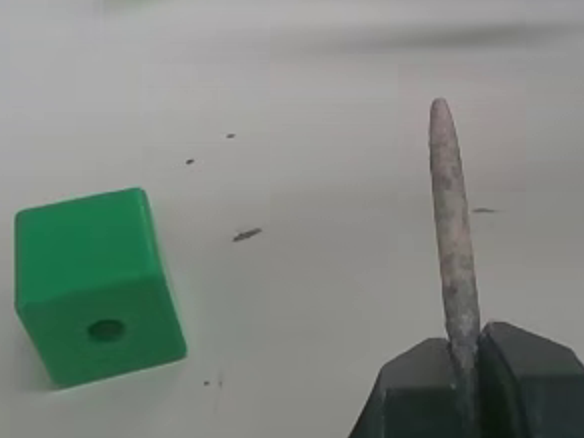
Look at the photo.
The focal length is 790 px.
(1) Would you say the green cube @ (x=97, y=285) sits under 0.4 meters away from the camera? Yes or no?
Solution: yes
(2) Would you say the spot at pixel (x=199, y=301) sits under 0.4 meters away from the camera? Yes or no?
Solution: yes
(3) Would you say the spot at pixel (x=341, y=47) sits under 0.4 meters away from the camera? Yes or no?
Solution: yes
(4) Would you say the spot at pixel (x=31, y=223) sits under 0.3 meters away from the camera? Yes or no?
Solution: yes
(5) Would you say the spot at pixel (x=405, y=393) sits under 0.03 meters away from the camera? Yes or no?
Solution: no
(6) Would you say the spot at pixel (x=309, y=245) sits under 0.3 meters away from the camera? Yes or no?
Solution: yes
